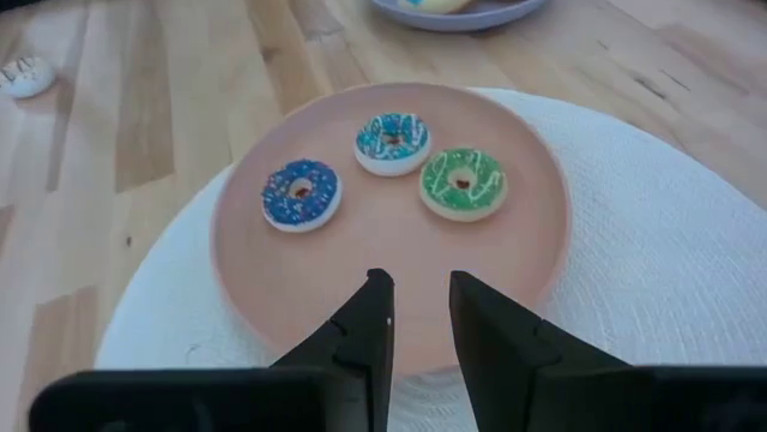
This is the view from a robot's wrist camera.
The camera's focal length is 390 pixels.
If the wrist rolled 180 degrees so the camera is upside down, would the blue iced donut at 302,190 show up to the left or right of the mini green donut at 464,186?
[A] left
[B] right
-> [B]
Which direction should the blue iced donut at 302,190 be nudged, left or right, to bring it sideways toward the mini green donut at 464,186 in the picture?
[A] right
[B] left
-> [A]
